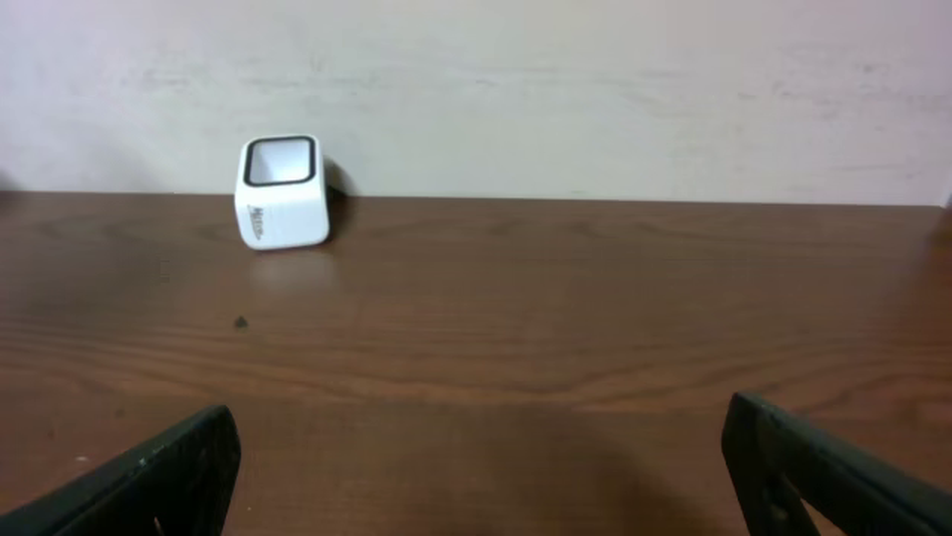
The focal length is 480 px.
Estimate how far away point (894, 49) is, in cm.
48.1
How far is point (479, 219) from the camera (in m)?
0.55
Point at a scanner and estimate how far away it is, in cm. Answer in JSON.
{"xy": [284, 191], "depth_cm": 46.9}
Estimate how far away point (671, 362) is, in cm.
34.9
